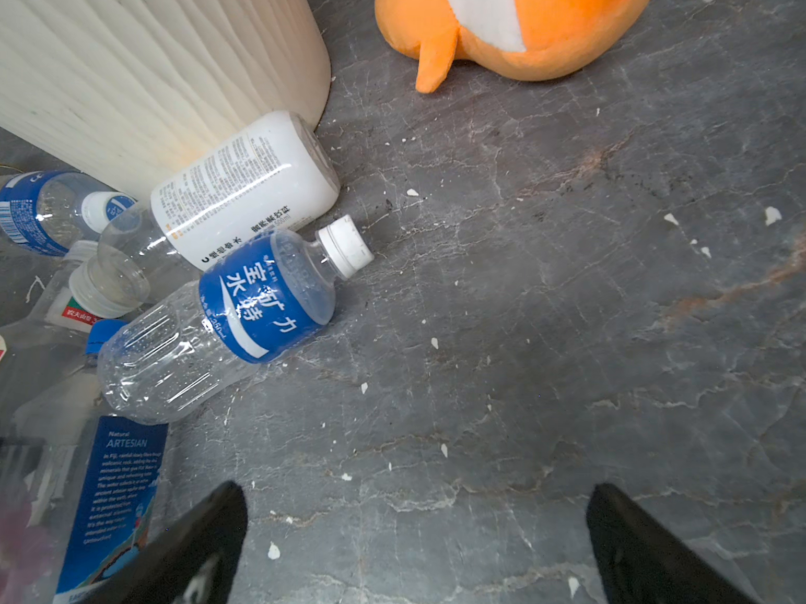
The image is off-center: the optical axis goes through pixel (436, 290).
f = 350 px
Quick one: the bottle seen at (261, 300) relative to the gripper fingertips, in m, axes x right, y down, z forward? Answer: (-0.082, -0.049, 0.092)
